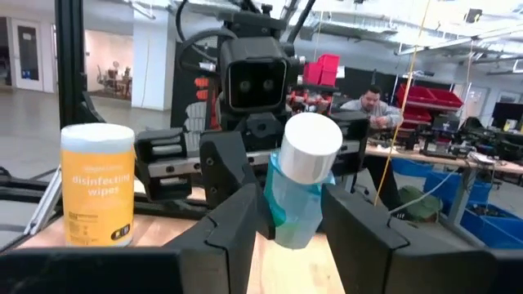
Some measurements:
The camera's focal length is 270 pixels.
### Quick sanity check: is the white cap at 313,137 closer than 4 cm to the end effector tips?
yes

